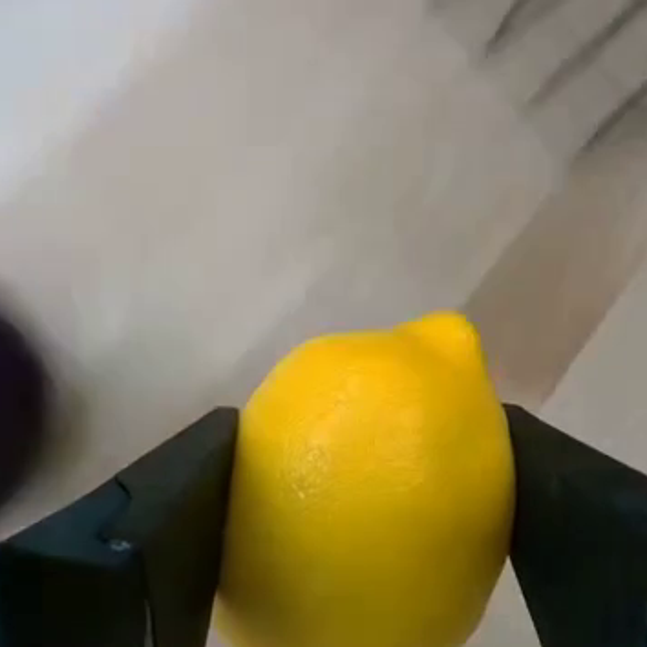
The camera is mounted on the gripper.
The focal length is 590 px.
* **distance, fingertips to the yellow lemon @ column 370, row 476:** 0.03 m
